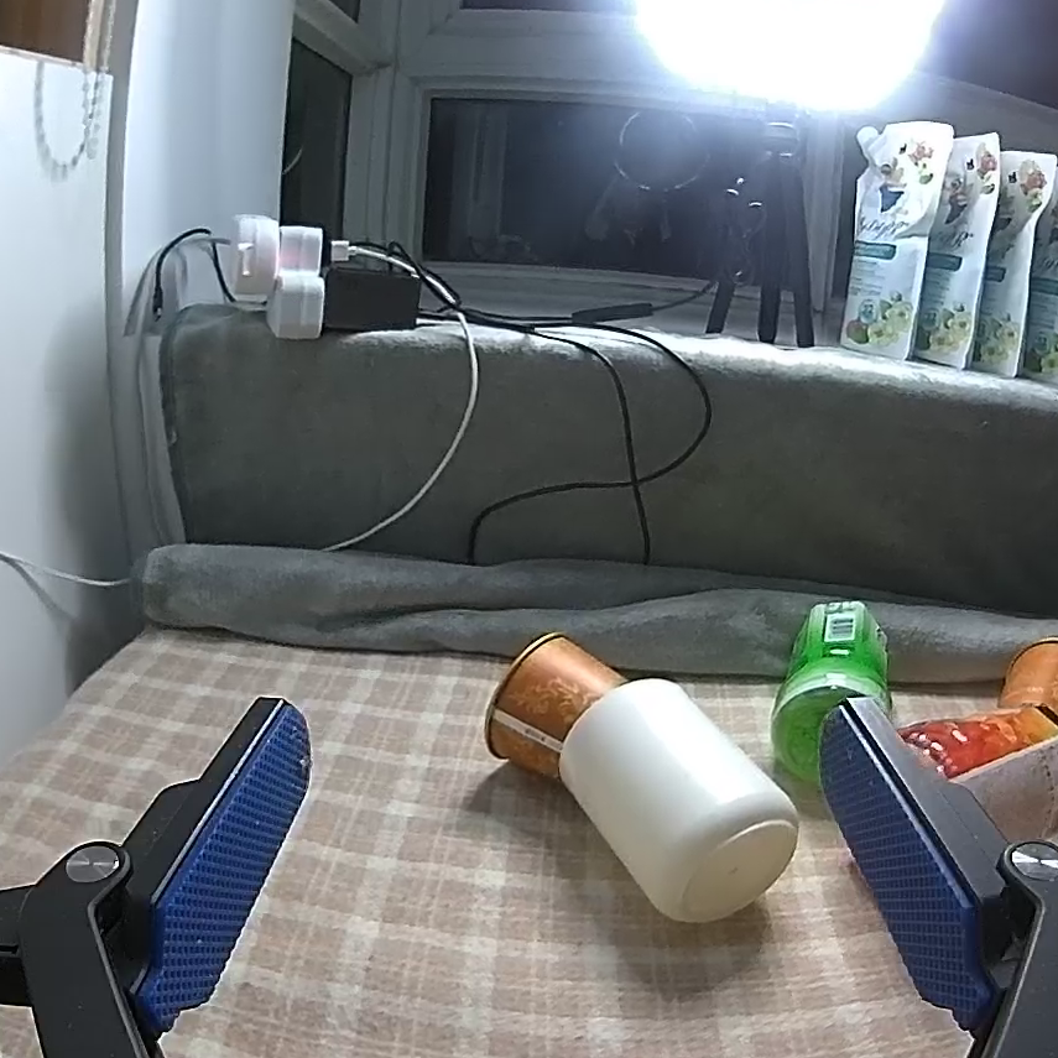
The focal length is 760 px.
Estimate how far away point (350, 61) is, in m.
0.97
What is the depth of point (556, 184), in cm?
121.2
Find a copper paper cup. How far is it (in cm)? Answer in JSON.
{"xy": [550, 702], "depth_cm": 35.1}
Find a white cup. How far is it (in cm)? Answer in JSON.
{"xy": [679, 801], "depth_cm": 27.9}
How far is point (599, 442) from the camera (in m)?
0.49
